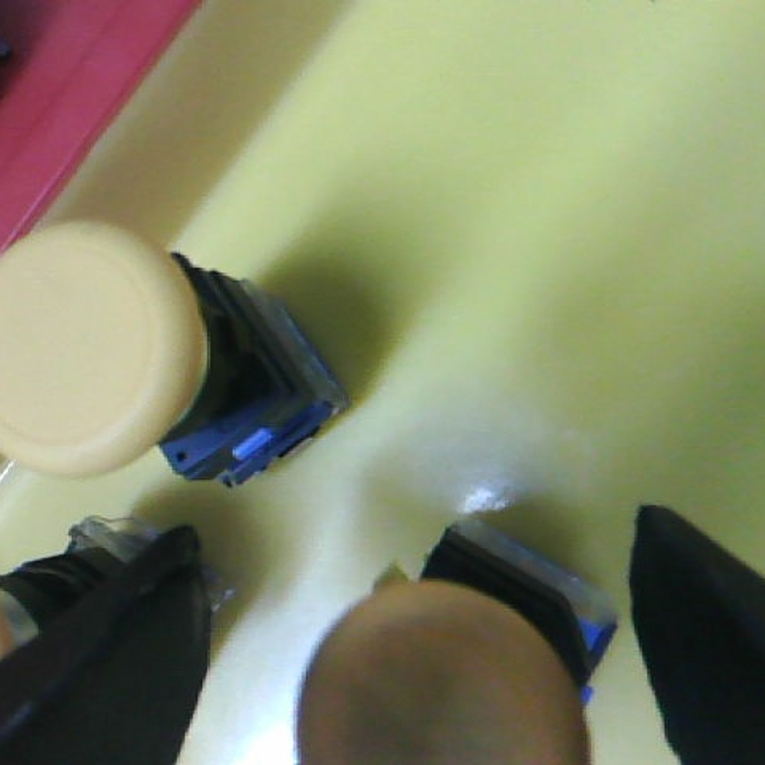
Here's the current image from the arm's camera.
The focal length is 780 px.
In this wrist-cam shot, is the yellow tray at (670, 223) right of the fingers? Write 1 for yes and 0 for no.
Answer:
1
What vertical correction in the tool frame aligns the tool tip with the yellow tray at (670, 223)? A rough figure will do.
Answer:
You need 0.04 meters up.
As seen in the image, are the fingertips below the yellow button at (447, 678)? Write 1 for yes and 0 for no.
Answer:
0.
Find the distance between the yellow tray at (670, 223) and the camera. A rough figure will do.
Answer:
The depth is 0.17 meters.
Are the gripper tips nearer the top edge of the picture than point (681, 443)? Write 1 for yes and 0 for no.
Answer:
0.
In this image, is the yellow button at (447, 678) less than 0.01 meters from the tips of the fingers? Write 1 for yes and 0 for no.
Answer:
0
